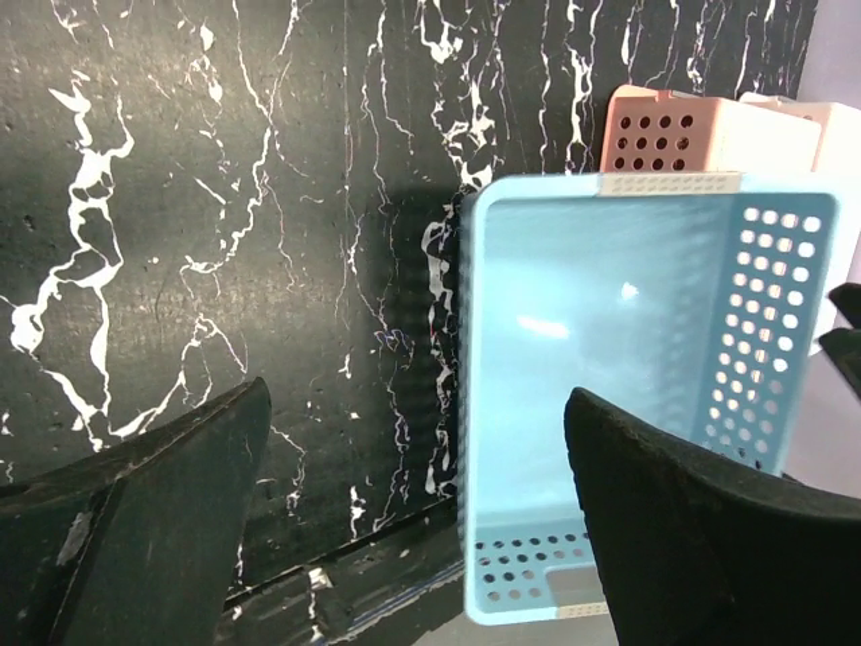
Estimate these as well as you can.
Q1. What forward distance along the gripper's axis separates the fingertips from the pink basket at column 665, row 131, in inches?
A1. 10.6 in.

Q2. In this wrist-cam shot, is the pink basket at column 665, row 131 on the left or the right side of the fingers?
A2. Right.

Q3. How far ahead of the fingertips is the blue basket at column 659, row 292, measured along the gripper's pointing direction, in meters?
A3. 0.176 m.

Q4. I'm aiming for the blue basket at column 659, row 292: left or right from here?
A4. Right.

